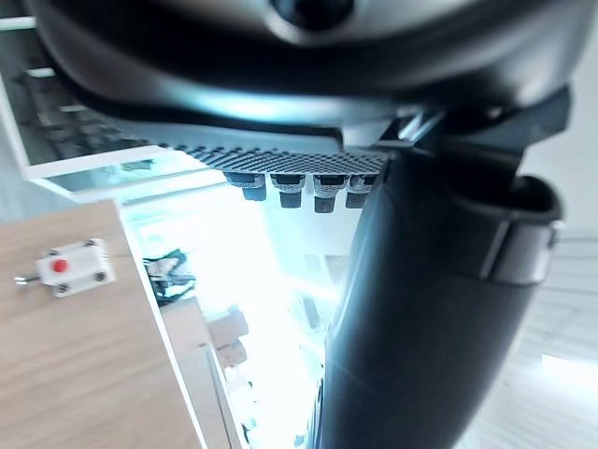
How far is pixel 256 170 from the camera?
8.8cm

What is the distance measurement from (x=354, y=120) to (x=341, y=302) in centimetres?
4.0

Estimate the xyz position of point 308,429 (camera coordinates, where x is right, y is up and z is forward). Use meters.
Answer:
(-0.001, -0.067, 0.098)

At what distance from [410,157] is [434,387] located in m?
0.044

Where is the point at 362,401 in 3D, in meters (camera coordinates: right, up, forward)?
(0.011, -0.036, 0.061)

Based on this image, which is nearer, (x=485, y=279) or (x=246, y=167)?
(x=485, y=279)

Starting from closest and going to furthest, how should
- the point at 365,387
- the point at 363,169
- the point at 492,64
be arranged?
the point at 492,64, the point at 365,387, the point at 363,169

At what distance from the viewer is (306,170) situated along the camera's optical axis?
83 mm

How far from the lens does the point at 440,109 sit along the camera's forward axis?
4.3 centimetres

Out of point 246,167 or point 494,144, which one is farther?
point 246,167

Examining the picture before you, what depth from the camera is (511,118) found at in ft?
0.142

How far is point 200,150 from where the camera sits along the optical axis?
0.206 ft

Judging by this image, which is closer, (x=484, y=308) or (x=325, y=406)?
(x=484, y=308)

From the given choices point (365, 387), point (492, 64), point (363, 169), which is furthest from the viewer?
point (363, 169)

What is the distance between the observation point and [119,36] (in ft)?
0.121

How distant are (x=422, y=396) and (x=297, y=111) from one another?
2.27 inches

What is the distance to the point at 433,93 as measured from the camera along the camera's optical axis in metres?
0.040

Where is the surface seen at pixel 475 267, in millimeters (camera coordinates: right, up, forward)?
(27, -5, 45)

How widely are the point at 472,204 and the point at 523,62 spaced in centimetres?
2.0

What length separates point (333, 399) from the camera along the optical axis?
0.067 metres

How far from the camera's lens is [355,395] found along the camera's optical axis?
0.062 metres
